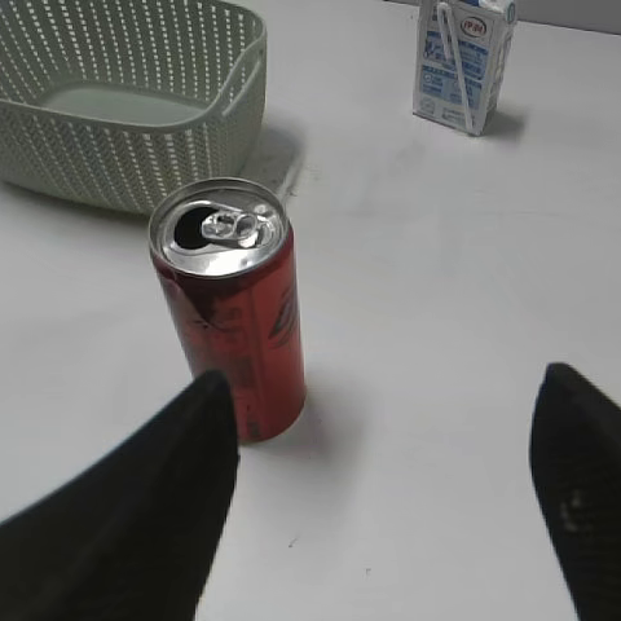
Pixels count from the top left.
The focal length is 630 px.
Tell me how wide the can seen at (220, 233) is. I need it in centimeters. Just the number. 5.1
depth of the can seen at (220, 233)
I need it in centimeters. Just the number. 24.4
